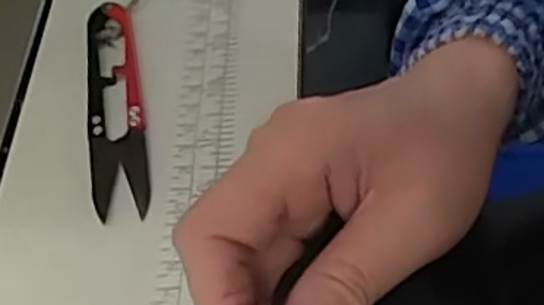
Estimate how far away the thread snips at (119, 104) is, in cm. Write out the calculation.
Edge pixels: (124, 6), (140, 219)
True size ≈ 8.7 cm
Apparent size = √((140 - 124)² + (219 - 6)²) = 214 px
Focal length ≈ 840 px
Distance from the camera = focal length × true size / apparent size = 840 × 8.7 / 214 = 34.1 cm
